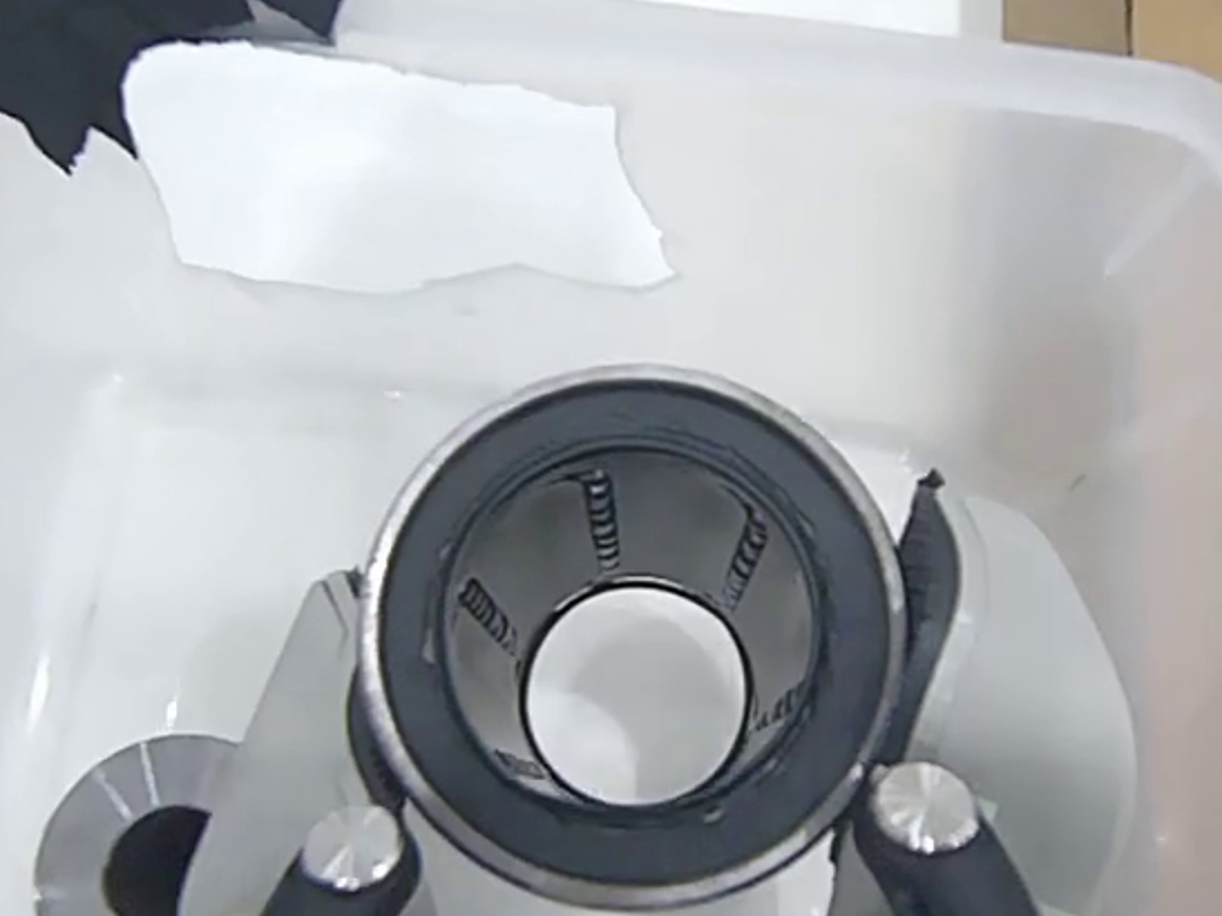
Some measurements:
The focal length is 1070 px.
Input: Drawing a vertical line through the cylindrical bearing located at (x=640, y=841), how many of the small metal disc located at (x=83, y=807) and the cylindrical bearing located at (x=640, y=841) lie strictly to its right in the picture: none or one? Return JSON.
Output: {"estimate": "none"}
Input: If a point cloud filter discards everything nearer than a cutoff distance, which of the cylindrical bearing located at (x=640, y=841) or the small metal disc located at (x=83, y=807) could survive while the other is cut? Return JSON.
Output: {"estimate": "the small metal disc"}
Input: Towing the cylindrical bearing located at (x=640, y=841) and the small metal disc located at (x=83, y=807) away from the lens together, is the cylindrical bearing located at (x=640, y=841) the trailing one? Return JSON.
Output: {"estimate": "yes"}
Input: In a selfie-style mirrored version of this photo, is the small metal disc located at (x=83, y=807) on the left side? Return JSON.
Output: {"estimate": "no"}
